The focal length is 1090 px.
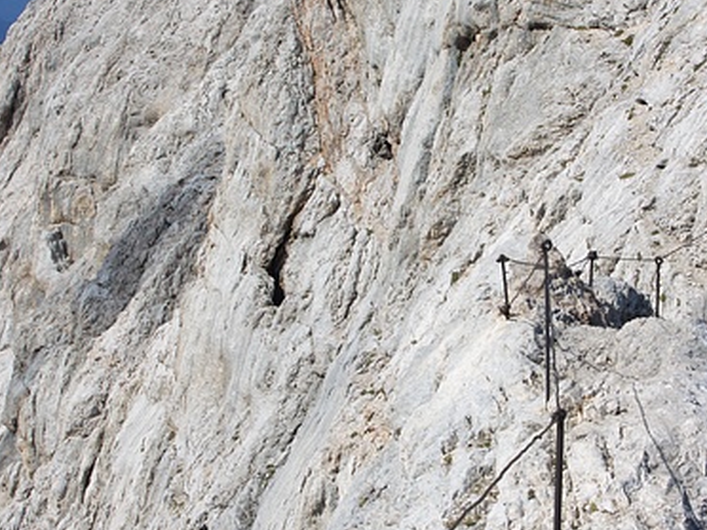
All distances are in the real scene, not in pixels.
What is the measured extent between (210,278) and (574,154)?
1599cm

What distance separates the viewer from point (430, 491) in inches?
372

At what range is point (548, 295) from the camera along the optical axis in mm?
10025

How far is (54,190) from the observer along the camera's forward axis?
4352cm

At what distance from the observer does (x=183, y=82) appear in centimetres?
4211

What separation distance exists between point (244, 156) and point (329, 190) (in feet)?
15.2

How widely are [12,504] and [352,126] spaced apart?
17.3 metres

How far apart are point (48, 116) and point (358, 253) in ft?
82.4

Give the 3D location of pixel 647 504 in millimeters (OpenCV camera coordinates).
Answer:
(2102, 1718, 7630)

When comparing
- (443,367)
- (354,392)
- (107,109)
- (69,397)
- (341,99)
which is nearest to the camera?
(443,367)

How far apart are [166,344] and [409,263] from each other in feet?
43.5

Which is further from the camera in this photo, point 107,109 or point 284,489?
point 107,109

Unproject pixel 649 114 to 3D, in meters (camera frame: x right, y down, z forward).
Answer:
(4.76, -2.43, 17.15)

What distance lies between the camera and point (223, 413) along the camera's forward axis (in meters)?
28.3

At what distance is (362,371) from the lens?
1799 cm

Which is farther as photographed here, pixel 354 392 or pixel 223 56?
pixel 223 56

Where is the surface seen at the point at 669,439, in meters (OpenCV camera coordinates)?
(2.40, 1.33, 8.07)

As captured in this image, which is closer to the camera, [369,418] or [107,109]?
[369,418]

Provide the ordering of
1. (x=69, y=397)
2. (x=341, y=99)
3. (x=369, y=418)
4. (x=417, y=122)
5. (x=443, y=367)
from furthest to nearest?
1. (x=69, y=397)
2. (x=341, y=99)
3. (x=417, y=122)
4. (x=369, y=418)
5. (x=443, y=367)

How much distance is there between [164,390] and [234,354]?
4208 millimetres

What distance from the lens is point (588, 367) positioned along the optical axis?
31.2 feet

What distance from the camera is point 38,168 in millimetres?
46934

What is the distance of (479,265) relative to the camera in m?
15.3
